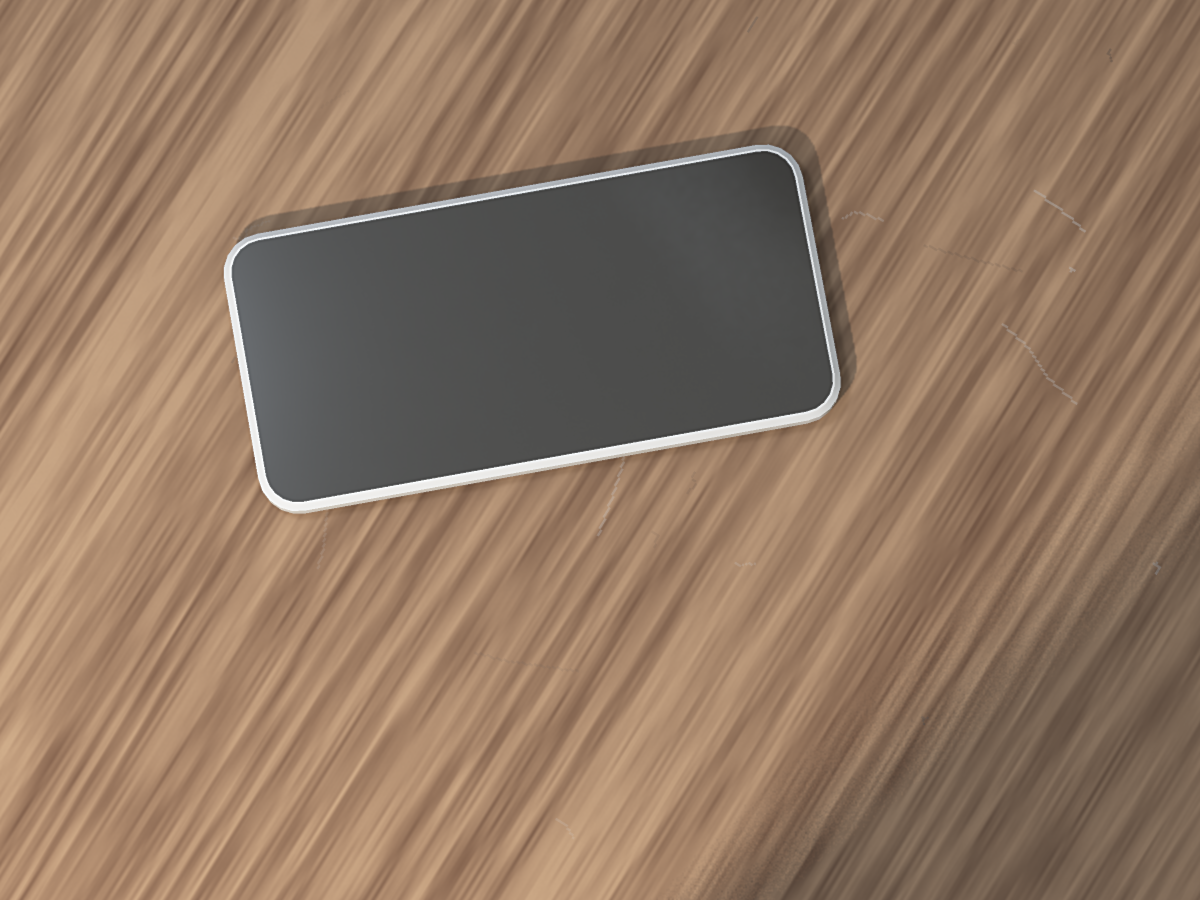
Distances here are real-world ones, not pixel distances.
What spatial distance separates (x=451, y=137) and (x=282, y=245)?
0.170ft

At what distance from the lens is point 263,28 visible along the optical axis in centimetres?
125.7

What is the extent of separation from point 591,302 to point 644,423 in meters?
0.033

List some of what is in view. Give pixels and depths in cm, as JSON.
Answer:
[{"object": "phone", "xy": [531, 329], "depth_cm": 123.7}]

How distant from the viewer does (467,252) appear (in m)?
1.240

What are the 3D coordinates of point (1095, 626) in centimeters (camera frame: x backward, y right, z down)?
(-123.3, 12.4, 4.4)

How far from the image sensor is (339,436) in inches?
48.56

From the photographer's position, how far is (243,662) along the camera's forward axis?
1234mm

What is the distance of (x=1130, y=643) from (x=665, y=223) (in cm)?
15.7

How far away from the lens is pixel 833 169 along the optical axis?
1251 millimetres

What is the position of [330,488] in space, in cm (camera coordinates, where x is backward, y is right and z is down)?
(-123.2, -6.7, 1.0)

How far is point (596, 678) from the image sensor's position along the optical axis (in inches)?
48.52

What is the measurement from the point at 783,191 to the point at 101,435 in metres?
0.182

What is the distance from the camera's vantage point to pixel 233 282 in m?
1.239

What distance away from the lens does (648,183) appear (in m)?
1.242
